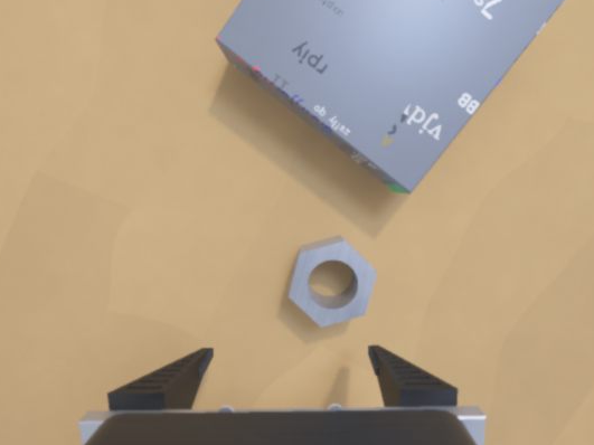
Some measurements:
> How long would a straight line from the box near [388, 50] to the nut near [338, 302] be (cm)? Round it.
12cm
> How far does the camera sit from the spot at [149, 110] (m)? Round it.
0.19m
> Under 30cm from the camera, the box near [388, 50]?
Yep
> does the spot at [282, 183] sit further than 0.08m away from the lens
Yep
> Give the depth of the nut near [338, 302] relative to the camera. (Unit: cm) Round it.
18cm
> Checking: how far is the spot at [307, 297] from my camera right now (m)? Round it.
0.18m
